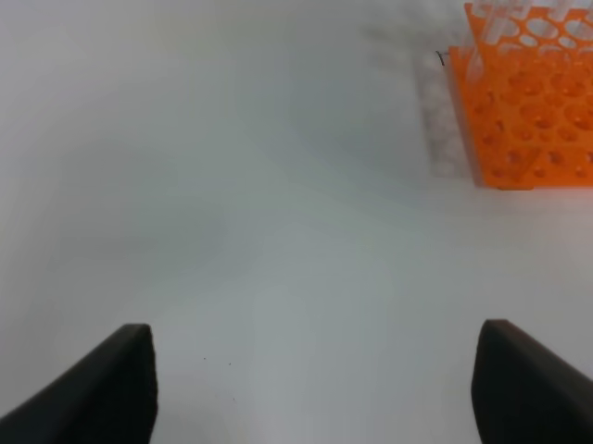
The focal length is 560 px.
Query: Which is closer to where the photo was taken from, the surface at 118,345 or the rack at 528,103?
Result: surface at 118,345
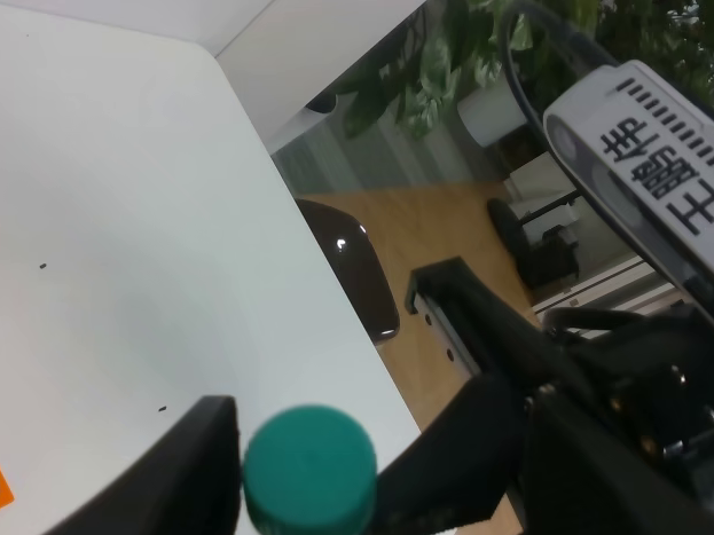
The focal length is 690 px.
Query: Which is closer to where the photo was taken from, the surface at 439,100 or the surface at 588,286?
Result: surface at 439,100
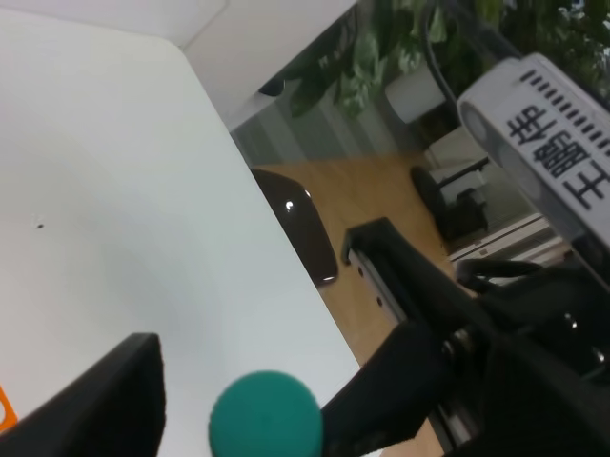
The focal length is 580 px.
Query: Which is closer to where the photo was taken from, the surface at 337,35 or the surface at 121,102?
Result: surface at 121,102
